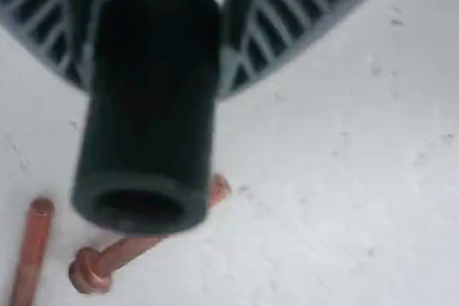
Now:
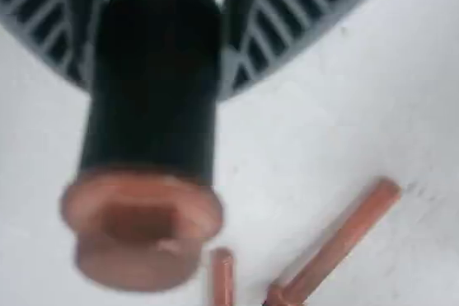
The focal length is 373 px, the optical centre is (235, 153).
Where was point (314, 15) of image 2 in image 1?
on the gripper
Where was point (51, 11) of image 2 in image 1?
on the gripper
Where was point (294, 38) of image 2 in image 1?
on the gripper
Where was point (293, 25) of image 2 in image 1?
on the gripper
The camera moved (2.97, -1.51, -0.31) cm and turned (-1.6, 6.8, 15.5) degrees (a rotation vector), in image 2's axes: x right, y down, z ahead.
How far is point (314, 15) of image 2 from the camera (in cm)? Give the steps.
Match in image 1: it moves with the camera, so can't triangulate
Estimated depth ≈ 9.6 cm
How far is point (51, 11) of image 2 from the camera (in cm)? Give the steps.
Match in image 1: it moves with the camera, so can't triangulate
Estimated depth ≈ 10.3 cm
